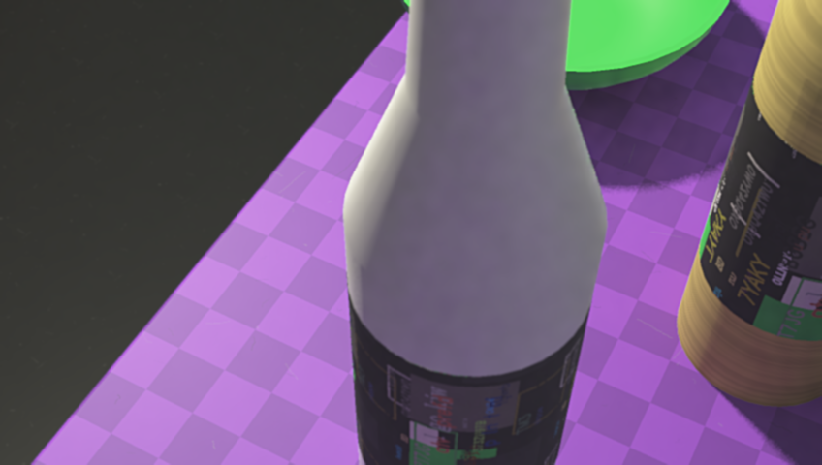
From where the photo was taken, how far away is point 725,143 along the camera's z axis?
1.517 ft

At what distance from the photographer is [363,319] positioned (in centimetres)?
26.4

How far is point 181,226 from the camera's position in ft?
5.44

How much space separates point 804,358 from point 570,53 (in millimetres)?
184

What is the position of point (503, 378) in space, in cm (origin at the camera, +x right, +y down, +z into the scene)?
(2.1, 3.3, 25.8)

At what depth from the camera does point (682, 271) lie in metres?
0.42

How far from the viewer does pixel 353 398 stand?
38.5cm

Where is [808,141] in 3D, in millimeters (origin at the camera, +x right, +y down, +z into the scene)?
(104, -24, 297)

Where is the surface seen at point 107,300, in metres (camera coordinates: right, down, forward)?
(-0.422, 0.095, 1.572)

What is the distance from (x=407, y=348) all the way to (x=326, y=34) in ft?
5.64

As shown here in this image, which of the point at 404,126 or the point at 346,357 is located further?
the point at 346,357

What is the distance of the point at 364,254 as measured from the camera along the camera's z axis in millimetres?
246

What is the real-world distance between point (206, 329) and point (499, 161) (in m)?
0.21

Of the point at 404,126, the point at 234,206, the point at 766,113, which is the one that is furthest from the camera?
the point at 234,206

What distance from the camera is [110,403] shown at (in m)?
0.38

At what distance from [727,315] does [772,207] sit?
5.4 cm

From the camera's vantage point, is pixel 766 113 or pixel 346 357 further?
pixel 346 357

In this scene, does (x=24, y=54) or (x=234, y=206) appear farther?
(x=24, y=54)

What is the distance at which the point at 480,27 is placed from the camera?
0.20 metres

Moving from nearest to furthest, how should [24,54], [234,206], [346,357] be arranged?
[346,357] < [234,206] < [24,54]

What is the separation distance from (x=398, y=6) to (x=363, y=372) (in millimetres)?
1745

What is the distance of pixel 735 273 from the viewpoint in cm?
34.9

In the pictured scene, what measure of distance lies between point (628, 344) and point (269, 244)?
13.8cm
